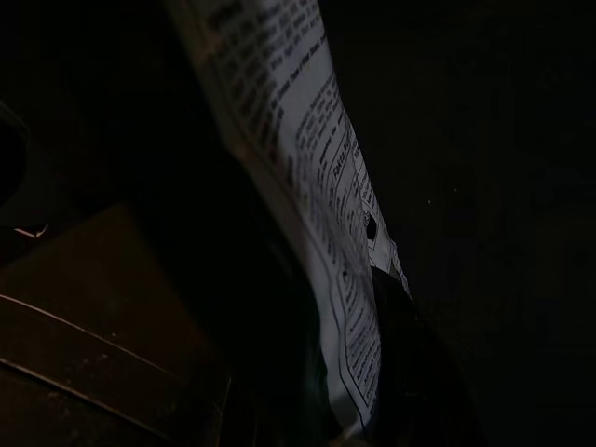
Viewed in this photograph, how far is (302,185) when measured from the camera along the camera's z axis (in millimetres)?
61

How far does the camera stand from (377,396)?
0.070 m

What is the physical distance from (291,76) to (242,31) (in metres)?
0.012

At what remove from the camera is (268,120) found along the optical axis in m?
0.053

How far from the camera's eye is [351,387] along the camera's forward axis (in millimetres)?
65

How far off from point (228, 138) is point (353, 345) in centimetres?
4.1

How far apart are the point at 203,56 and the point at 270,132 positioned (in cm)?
1.4

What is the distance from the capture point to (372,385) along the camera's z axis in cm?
6.9

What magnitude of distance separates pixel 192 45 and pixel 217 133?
0.034 feet

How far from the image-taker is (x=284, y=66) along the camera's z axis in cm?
5.6

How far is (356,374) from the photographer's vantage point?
6.6 cm

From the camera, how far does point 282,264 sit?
0.186ft

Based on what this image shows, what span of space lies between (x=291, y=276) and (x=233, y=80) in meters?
0.029

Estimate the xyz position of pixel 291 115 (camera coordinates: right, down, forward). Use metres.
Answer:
(-0.001, -0.016, 0.058)

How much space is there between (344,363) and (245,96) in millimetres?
46

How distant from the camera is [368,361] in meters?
0.068

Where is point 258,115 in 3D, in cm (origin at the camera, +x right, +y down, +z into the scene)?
(-0.5, -1.4, 5.2)

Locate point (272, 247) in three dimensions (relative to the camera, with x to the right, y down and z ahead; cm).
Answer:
(-0.4, 0.4, 5.5)
